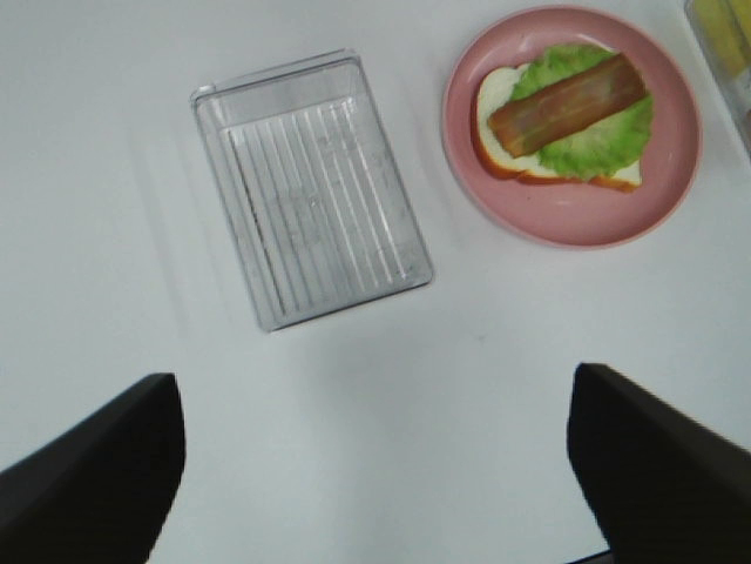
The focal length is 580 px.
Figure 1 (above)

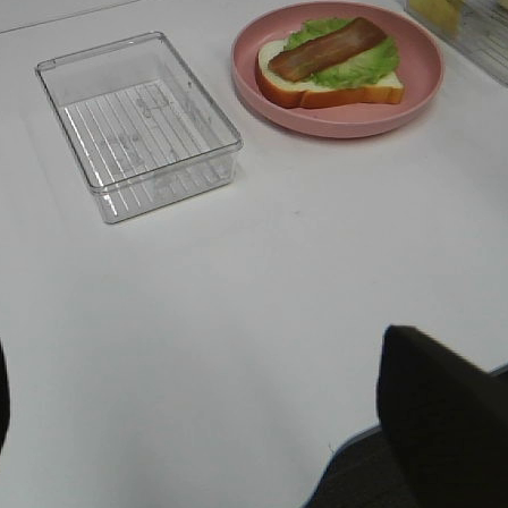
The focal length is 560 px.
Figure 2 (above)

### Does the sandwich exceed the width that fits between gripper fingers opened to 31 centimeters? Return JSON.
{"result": false}

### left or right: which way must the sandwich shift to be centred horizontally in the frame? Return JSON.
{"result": "left"}

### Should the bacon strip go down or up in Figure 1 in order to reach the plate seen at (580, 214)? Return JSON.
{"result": "down"}

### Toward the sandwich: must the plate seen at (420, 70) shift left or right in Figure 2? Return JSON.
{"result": "left"}

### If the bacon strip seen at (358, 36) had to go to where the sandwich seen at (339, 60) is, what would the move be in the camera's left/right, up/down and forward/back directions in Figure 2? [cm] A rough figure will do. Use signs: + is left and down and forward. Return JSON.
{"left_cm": 2, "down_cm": 3, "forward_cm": -2}

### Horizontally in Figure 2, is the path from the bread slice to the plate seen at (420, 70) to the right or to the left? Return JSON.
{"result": "right"}

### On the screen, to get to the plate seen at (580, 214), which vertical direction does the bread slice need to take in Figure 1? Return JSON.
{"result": "down"}

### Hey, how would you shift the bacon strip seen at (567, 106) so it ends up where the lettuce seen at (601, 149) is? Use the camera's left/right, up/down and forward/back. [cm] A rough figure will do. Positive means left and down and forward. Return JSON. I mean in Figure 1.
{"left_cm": -3, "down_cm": 3, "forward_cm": 0}

